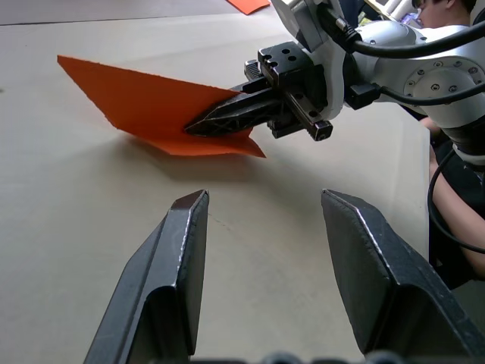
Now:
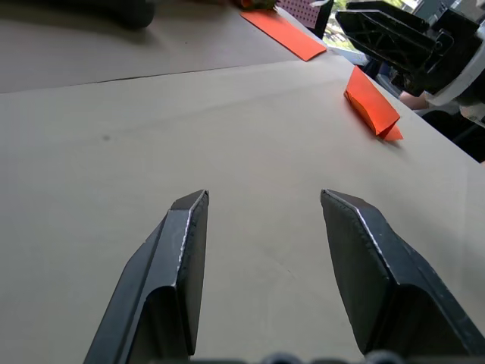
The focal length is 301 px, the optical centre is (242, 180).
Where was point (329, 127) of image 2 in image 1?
hidden
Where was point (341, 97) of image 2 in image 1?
hidden
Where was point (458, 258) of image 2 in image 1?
[386, 205]
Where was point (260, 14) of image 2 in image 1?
out of view
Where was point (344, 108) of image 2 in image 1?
hidden
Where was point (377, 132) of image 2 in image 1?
hidden
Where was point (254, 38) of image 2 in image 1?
out of view
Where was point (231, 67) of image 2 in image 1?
[162, 16]
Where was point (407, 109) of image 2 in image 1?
hidden
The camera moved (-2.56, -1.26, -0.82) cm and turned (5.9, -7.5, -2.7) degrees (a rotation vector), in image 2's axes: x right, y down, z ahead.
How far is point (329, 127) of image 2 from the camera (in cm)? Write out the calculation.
Match in image 1: hidden, so can't triangulate
Depth: about 40.3 cm
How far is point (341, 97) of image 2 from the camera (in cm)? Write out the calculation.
Match in image 1: hidden, so can't triangulate
Depth: about 49.5 cm
